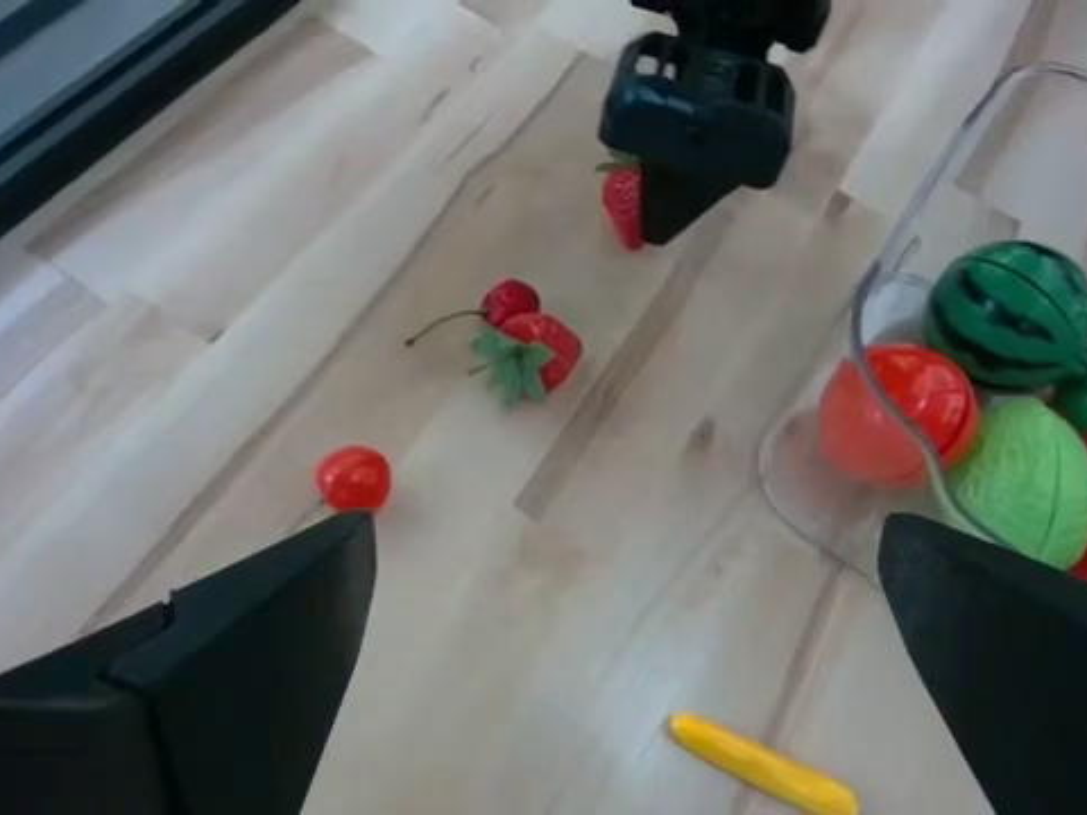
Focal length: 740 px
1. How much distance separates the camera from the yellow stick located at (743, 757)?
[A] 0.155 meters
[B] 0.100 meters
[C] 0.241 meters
[C]
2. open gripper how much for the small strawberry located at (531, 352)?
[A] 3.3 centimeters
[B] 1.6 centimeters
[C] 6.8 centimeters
[A]
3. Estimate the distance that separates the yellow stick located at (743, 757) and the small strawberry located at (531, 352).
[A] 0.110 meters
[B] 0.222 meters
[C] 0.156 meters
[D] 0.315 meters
[C]
